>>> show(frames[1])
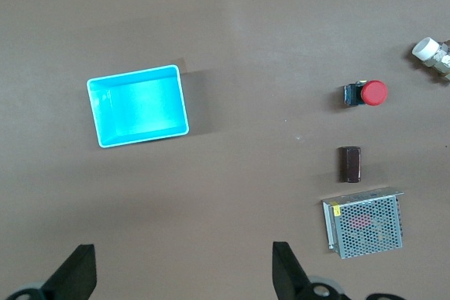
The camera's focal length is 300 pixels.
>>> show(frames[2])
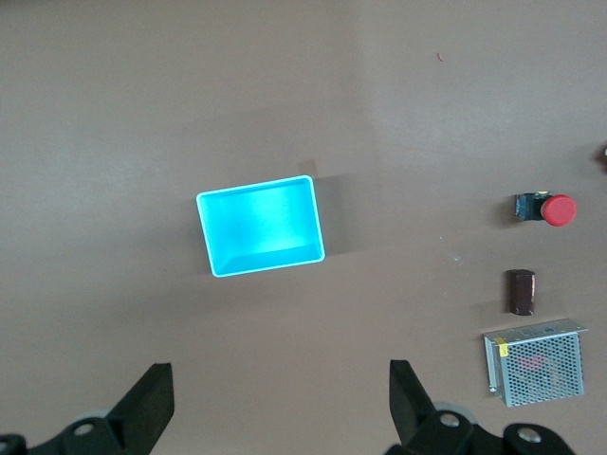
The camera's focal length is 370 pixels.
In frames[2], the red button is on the right.
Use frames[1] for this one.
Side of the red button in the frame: right.
